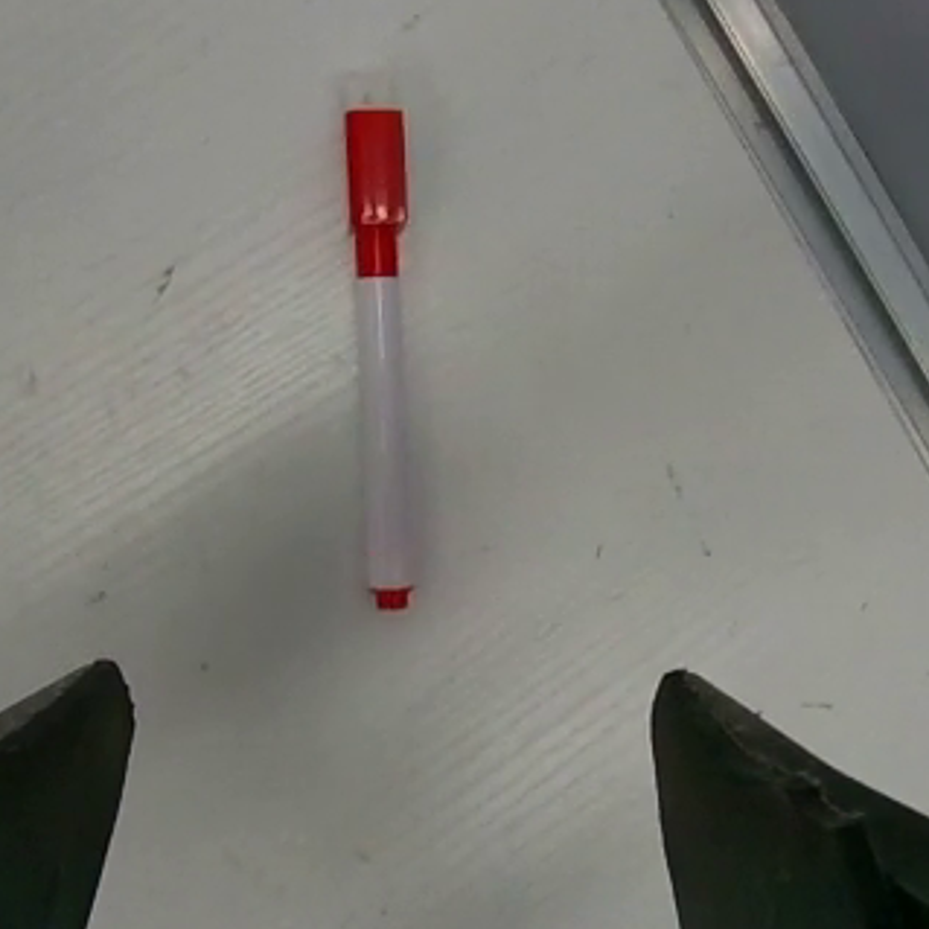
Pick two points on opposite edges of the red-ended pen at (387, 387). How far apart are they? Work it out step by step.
Actual span ≈ 11.3 cm
Edges: (373, 88), (398, 608)
Apparent span = √((398 - 373)² + (608 - 88)²) = 521 px
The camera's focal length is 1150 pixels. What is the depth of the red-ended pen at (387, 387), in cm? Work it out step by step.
Depth = focal length · actual span / apparent span = 1150 · 11.3 / 521 = 24.9 cm
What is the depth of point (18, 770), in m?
0.116
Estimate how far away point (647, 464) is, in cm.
26.2
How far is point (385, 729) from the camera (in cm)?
26.2
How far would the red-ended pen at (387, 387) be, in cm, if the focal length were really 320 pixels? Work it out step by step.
Depth = focal length · actual span / apparent span = 320 · 11.3 / 521 = 6.9 cm
